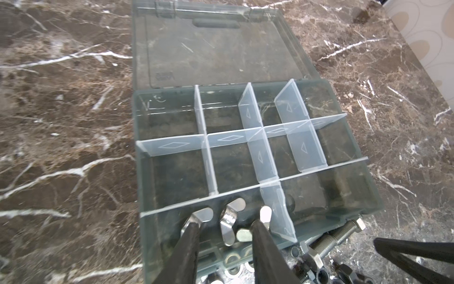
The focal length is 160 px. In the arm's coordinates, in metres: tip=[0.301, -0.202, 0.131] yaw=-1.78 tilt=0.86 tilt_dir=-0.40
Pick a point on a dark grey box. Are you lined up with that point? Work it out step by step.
Dark grey box: at (146, 175)
Going straight down, the gripper lands at: (204, 220)
Gap right in the image ≈ -0.070 m
Gap up in the image ≈ 0.046 m
Image right, in the arm's axes = (cos(yaw), sin(yaw)) = (cos(-1.78), sin(-1.78)) = (-0.208, -0.978)
Image up, in the arm's axes = (-sin(yaw), cos(yaw)) = (0.978, -0.208)
Move = gap right × image right + gap up × image up = -0.070 × (-0.208, -0.978) + 0.046 × (0.978, -0.208) = (0.060, 0.059) m
New position = tip + move = (0.301, -0.202) + (0.060, 0.059) = (0.361, -0.143) m
Distance to move = √(0.060² + 0.059²) = 0.084 m
Lined up (within 0.02 m)? 0.084 ≥ 0.02, so no
